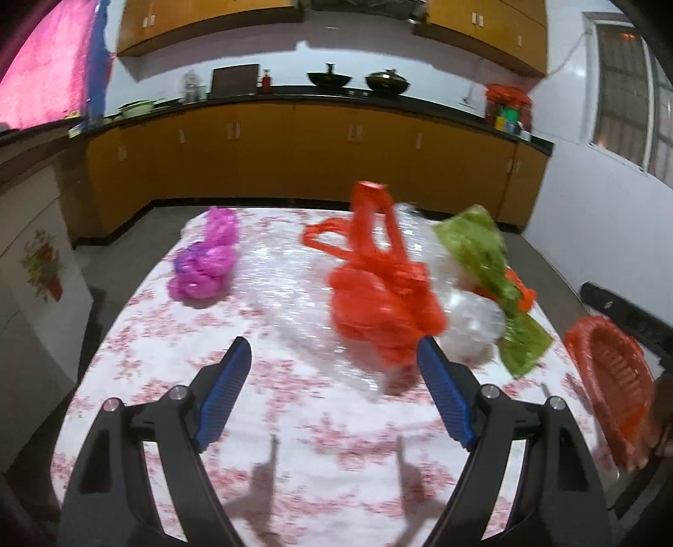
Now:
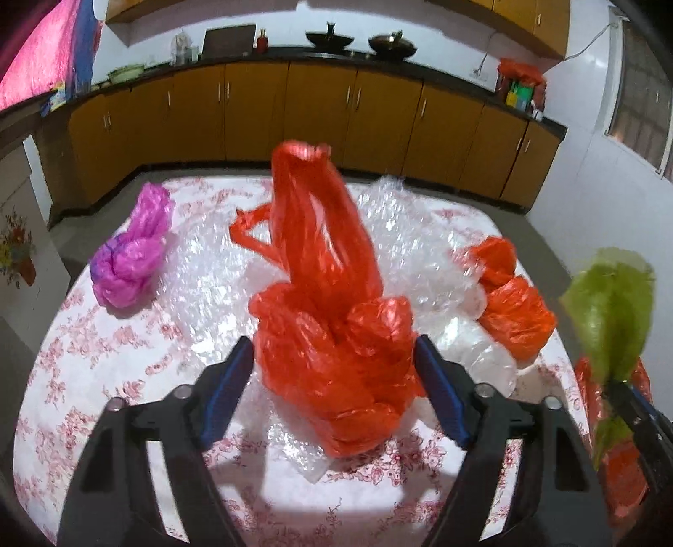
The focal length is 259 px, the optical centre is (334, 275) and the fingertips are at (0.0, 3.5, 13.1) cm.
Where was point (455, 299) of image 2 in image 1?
[454, 279]
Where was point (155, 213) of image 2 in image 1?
[229, 228]
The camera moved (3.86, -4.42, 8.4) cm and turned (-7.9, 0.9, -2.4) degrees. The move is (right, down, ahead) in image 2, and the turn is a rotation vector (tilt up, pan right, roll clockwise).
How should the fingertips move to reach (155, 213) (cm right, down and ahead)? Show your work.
In image 1: (229, 228)
Lens distortion: too large to triangulate
Depth by eye ~ 19.3 cm
Right of the camera ~ -16.7 cm
Down from the camera ~ -5.7 cm
From the fingertips = (right, down, depth) - fingertips = (-16.7, -5.7, 19.3) - (0.0, 3.5, 13.1) = (-16.7, -9.2, 6.2) cm
If I closed now, would that point be between the fingertips? no
